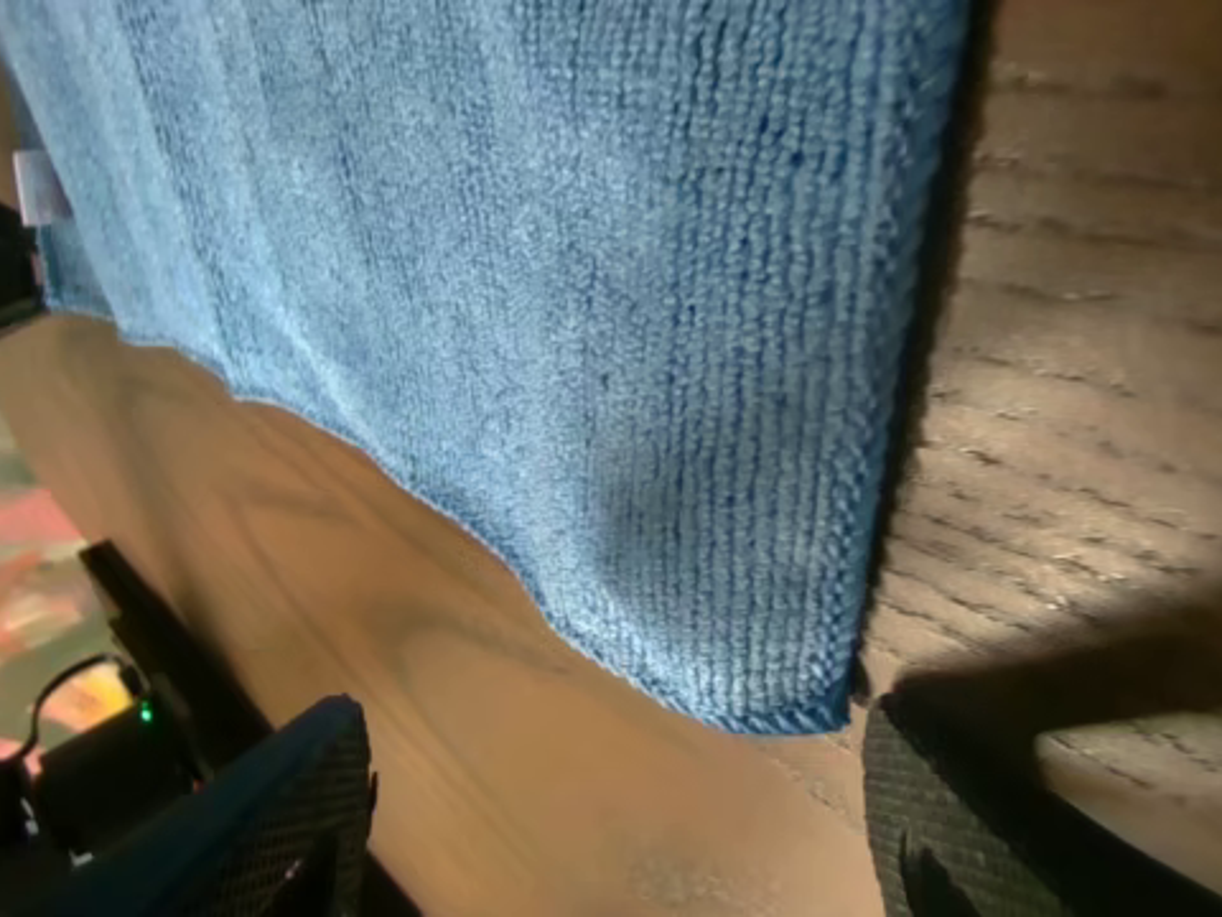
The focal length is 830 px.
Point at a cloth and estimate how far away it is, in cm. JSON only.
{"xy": [515, 230], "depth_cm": 10.3}
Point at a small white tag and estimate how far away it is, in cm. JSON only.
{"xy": [42, 194], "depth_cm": 25.5}
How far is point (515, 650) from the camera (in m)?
0.159
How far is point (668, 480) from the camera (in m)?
0.096
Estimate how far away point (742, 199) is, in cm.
7.7
